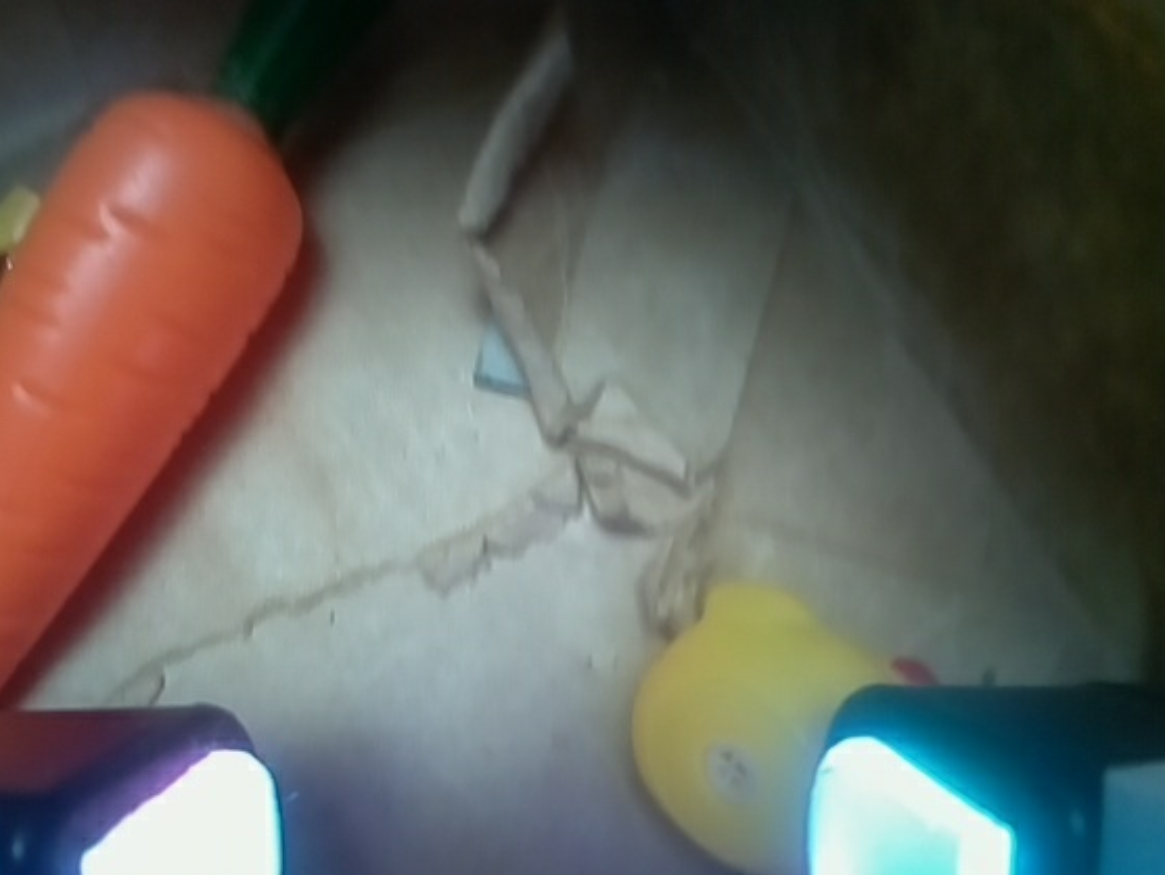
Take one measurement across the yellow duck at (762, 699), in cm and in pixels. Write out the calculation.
True size ≈ 3.4 cm
Edge pixels: (696, 841), (806, 608)
Size in the image = √((806 − 696)² + (841 − 608)²) = 258 px
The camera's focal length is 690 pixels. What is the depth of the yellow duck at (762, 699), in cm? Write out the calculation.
Distance from the camera = focal length × true size / size in the image = 690 × 3.4 / 258 = 9.1 cm
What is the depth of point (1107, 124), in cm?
7.7
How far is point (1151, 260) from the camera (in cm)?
7.9
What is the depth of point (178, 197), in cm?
8.1
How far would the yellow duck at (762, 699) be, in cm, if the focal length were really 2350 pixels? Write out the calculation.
Distance from the camera = focal length × true size / size in the image = 2350 × 3.4 / 258 = 31.0 cm
